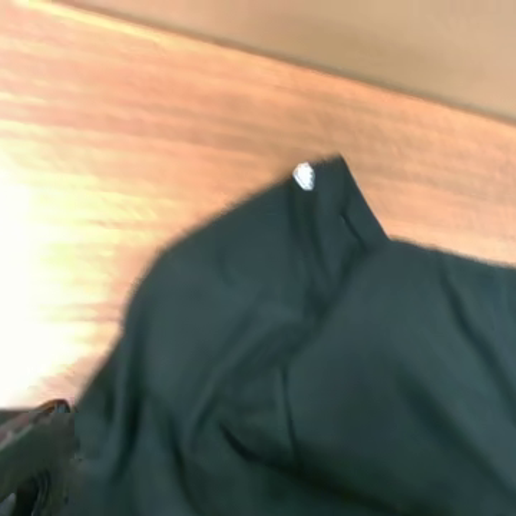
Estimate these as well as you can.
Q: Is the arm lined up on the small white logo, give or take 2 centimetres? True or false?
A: False.
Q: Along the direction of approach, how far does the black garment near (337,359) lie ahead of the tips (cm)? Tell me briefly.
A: Looks like 21.2 centimetres.
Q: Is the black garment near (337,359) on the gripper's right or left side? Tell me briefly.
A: Right for the black garment near (337,359).
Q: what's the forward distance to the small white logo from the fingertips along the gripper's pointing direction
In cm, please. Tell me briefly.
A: 30.5 centimetres along the approach axis.
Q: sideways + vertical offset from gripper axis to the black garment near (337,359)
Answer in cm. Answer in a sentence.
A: You'd move 2.5 centimetres to the right and 15.0 centimetres down.
